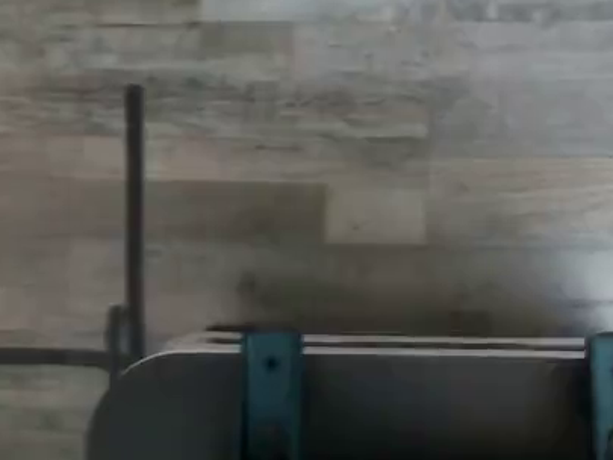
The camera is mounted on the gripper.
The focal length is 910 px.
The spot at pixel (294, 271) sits 0.979 m from the camera.
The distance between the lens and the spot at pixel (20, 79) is 0.997 m.
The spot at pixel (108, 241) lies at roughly 0.996 m from the camera.
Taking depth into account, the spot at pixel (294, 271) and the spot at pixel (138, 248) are 0.171 m apart.
